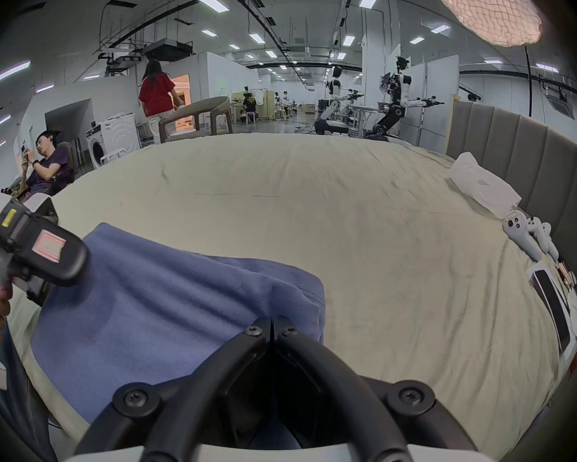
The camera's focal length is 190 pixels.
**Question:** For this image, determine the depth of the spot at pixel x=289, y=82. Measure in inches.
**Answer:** Around 227.9 in.

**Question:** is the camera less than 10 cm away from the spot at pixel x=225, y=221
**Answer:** no

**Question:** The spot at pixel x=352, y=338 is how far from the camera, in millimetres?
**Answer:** 126 mm, roughly.

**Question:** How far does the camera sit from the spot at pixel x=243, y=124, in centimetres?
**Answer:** Estimated at 565.7 cm.

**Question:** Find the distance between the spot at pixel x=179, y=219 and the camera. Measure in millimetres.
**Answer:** Estimated at 250 mm.

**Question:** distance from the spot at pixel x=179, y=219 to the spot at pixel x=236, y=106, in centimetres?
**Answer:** It comes to 736.9 cm.

